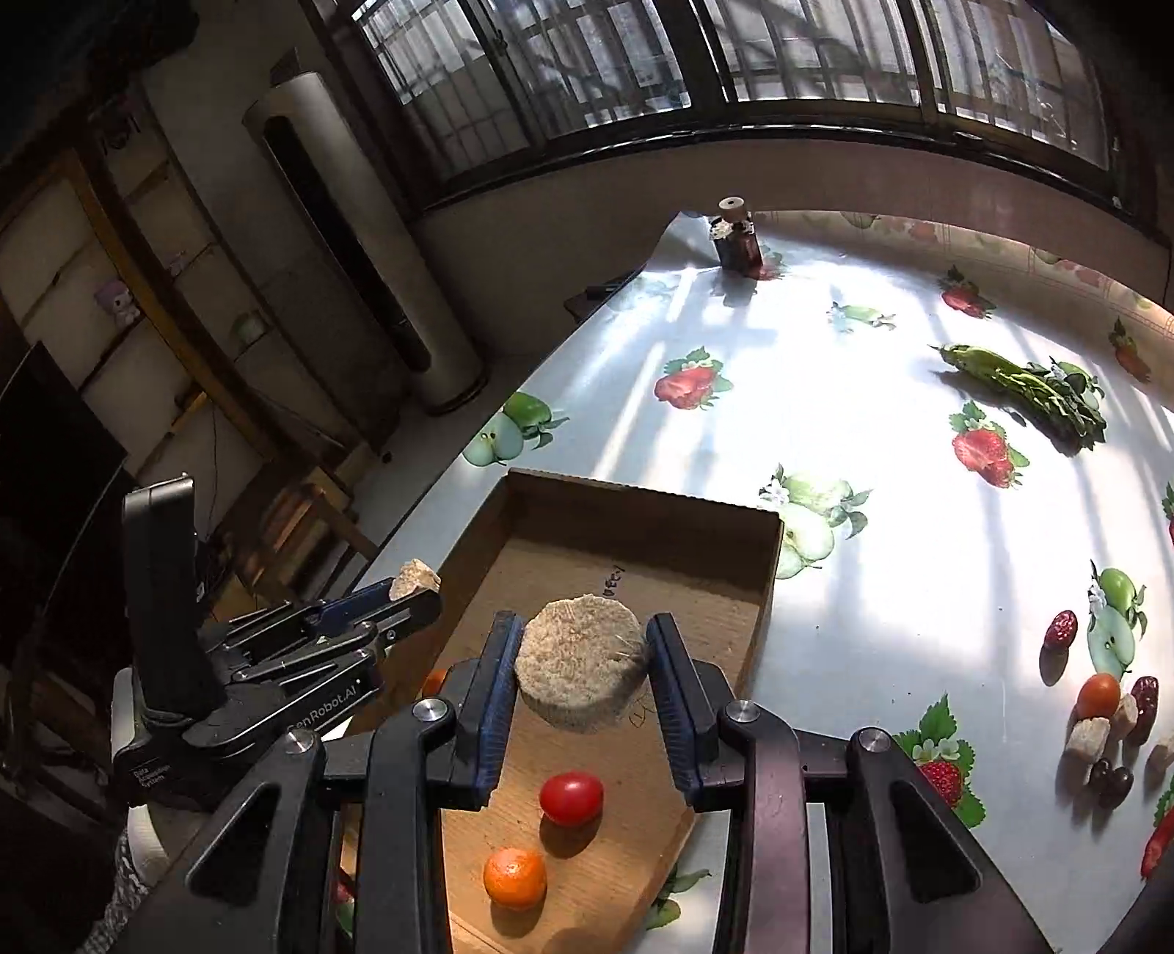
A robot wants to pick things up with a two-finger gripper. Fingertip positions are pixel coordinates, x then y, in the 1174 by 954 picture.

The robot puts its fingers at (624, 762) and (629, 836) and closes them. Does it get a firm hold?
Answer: No

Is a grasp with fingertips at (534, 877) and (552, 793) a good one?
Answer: No

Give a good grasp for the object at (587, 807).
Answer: [[575, 845], [585, 756]]

